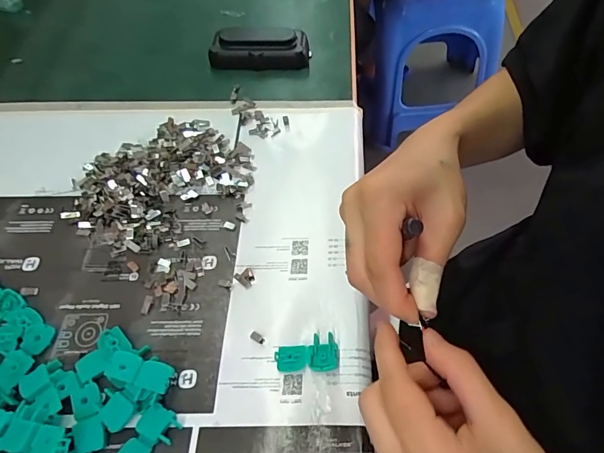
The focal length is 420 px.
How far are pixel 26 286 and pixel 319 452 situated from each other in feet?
0.867

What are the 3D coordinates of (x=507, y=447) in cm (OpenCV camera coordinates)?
(9.0, 9.7, 17.9)

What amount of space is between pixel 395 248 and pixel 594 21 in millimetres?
195

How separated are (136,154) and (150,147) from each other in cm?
1.4

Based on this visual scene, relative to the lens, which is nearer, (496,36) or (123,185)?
(123,185)

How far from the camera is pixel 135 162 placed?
0.410m

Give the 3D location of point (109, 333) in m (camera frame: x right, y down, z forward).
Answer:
(-0.137, 0.077, 0.322)

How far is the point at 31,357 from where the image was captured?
32.2cm

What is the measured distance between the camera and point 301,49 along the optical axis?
1.514ft

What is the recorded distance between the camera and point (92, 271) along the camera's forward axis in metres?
0.363

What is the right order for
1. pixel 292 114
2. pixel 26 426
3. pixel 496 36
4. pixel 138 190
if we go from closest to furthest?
pixel 26 426 → pixel 138 190 → pixel 292 114 → pixel 496 36

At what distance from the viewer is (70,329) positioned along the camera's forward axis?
34.0 cm

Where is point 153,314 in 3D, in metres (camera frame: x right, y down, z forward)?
(-0.112, 0.067, 0.337)

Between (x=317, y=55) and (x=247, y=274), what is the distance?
281mm

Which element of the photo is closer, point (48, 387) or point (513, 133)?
point (48, 387)

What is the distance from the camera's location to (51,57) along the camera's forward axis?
1.638 feet

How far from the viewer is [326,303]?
326mm

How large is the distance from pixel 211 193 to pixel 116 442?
0.203 m

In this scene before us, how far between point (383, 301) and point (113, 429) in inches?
7.78

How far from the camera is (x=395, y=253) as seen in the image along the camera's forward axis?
221mm

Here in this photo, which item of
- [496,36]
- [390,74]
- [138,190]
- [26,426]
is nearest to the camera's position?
[26,426]

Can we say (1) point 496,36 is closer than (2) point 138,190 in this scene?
No

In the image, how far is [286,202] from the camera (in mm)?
382
